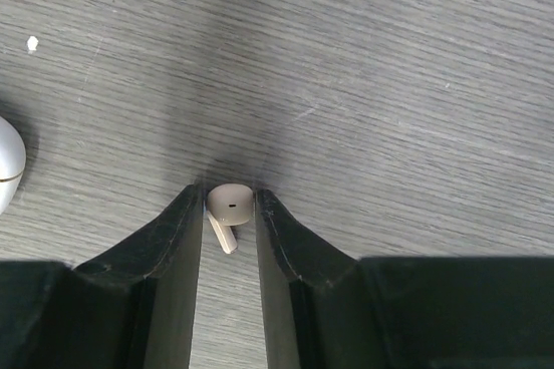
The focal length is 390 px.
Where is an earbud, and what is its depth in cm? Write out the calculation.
Location: (229, 201)
Edge pixels: (209, 218), (249, 218)
Size in pixels = 249 − 209 = 40 px
True size ≈ 1.5 cm
Distance from the camera = focal length × true size / size in pixels = 390 × 1.5 / 40 = 14.6 cm
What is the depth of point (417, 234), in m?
0.156
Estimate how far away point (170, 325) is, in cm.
7.7
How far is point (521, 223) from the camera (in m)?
0.153
